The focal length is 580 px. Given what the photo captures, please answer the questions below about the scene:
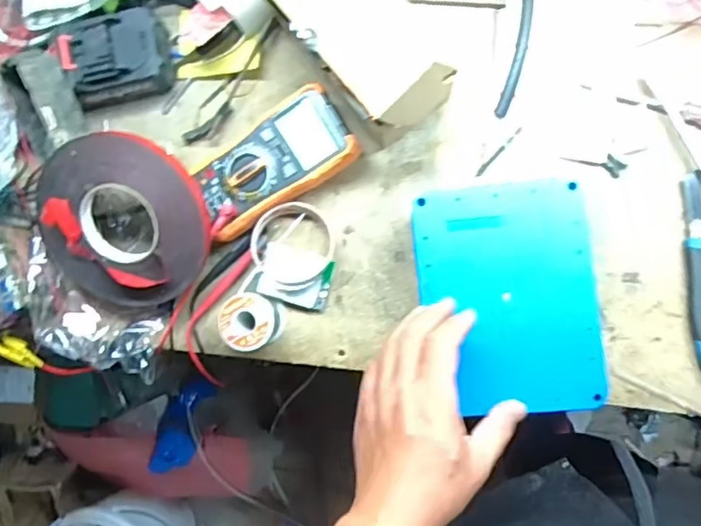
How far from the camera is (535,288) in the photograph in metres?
0.494

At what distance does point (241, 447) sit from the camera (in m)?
1.303

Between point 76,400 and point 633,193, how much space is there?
1133mm

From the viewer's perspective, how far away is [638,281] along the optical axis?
0.556 metres

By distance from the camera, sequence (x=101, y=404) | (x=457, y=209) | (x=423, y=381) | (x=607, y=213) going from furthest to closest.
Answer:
(x=101, y=404) → (x=607, y=213) → (x=457, y=209) → (x=423, y=381)

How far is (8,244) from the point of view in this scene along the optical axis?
57.5 cm

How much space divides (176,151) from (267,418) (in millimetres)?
843

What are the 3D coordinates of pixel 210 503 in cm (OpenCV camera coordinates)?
(-31.5, 54.0, 130.4)

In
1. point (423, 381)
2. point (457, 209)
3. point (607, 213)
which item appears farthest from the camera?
point (607, 213)

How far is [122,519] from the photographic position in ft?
3.636

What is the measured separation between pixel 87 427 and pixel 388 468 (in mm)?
1049

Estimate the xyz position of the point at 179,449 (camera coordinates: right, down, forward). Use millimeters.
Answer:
(-372, 406, 1268)

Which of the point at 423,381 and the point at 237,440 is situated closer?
the point at 423,381

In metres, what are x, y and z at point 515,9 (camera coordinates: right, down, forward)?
(0.164, -0.253, 0.580)

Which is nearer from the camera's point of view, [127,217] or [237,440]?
[127,217]

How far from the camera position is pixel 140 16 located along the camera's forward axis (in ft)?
1.916

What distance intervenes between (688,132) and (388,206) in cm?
28.9

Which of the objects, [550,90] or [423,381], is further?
[550,90]

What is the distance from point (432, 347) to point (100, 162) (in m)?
0.339

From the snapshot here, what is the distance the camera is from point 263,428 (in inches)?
51.24

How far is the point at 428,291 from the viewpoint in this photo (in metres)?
0.504

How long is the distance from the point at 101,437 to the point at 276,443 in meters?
0.377

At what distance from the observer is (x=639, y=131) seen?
1.830ft
